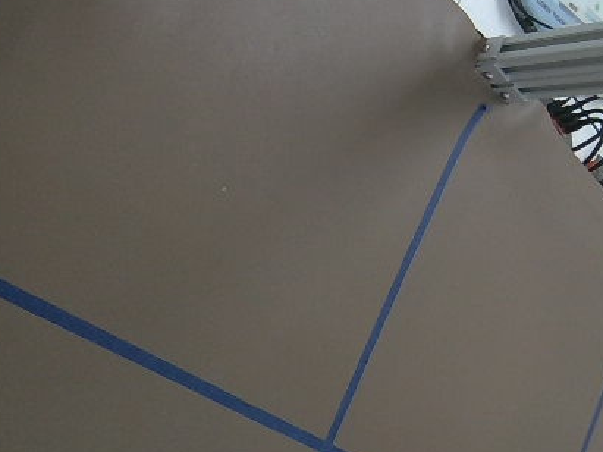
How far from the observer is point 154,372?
0.476 metres

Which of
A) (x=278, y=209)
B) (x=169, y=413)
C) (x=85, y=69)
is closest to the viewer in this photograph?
(x=85, y=69)

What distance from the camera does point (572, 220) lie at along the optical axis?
2.527 ft

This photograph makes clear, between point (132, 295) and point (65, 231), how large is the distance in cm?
6.5

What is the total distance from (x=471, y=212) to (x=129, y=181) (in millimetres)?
352

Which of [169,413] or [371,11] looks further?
[371,11]

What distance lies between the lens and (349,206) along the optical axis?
0.570 m

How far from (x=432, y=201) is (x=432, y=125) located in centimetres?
7.0

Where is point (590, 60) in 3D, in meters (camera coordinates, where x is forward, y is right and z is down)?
(0.572, 0.241, -0.138)

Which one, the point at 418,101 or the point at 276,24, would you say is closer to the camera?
the point at 276,24

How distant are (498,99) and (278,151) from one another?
0.875ft

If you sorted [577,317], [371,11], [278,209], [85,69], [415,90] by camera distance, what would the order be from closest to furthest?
1. [85,69]
2. [278,209]
3. [371,11]
4. [415,90]
5. [577,317]

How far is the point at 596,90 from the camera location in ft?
1.960

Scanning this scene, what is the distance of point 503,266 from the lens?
70.2 centimetres

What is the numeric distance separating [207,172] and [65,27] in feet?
0.444

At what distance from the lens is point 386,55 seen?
580 millimetres

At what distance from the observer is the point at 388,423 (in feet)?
2.036

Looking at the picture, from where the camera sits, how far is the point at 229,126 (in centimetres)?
49.5

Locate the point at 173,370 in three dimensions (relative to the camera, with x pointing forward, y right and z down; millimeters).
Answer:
(484, -91, 103)

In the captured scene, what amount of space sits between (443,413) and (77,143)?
0.435m

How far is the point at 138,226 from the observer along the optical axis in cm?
45.9

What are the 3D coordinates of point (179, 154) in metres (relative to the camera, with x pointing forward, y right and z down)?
(0.472, -0.085, -0.050)

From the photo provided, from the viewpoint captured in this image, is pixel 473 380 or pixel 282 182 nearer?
pixel 282 182
